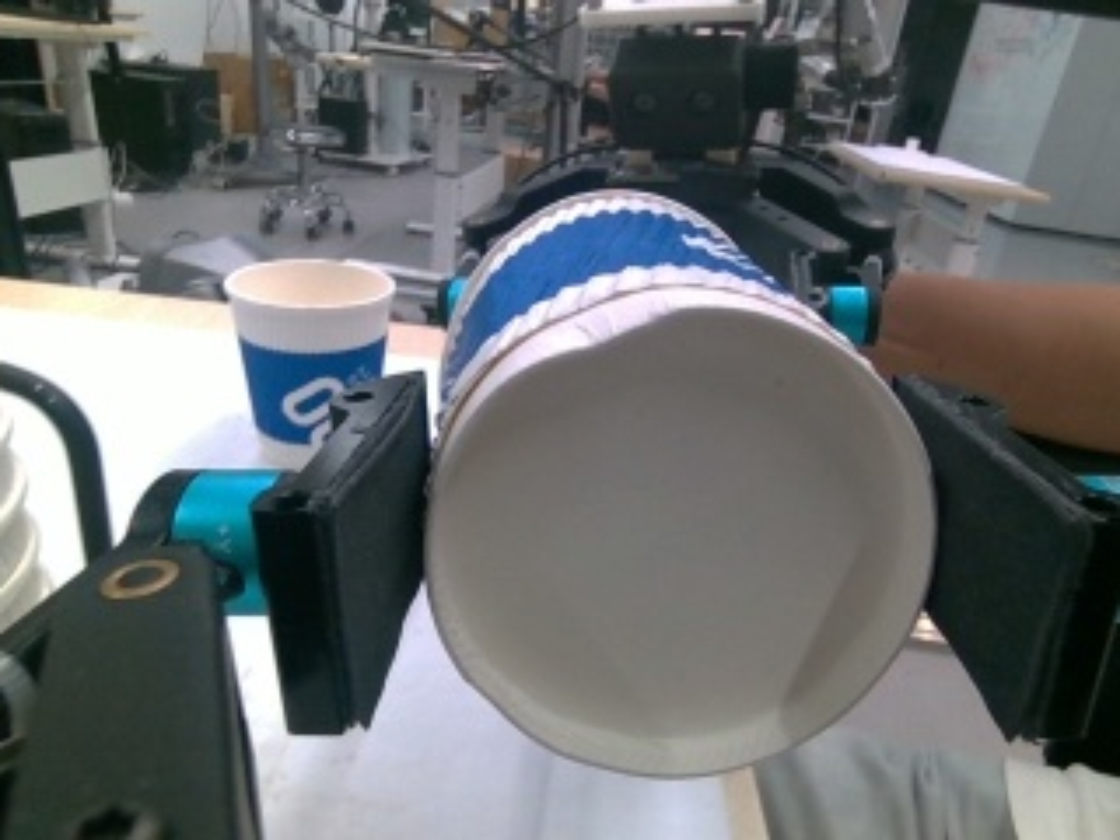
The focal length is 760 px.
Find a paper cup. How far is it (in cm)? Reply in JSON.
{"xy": [684, 491], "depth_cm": 8.7}
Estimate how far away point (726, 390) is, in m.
0.083
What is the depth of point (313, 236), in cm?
319.4
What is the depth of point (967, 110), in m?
4.565
